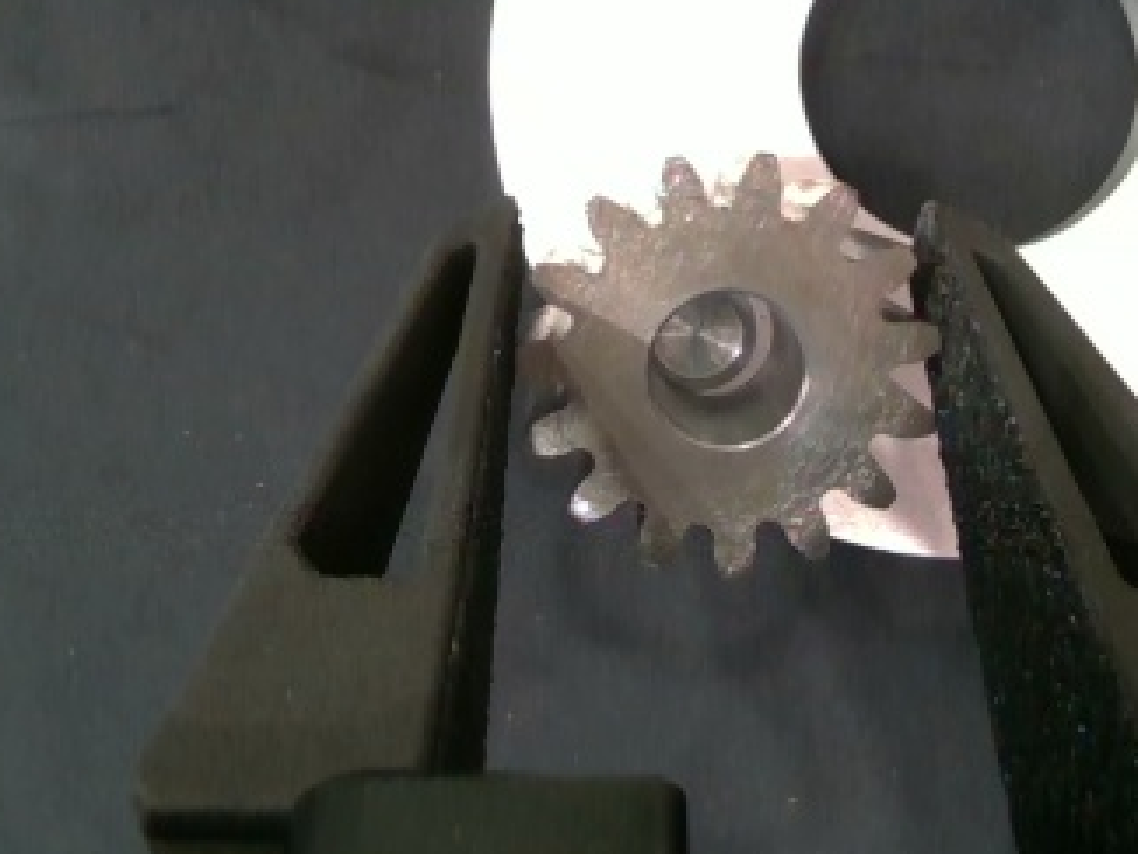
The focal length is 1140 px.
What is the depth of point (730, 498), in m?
0.113
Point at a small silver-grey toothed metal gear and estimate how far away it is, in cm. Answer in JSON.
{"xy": [733, 341], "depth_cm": 11.8}
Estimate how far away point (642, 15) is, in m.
0.154
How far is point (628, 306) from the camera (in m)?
0.112
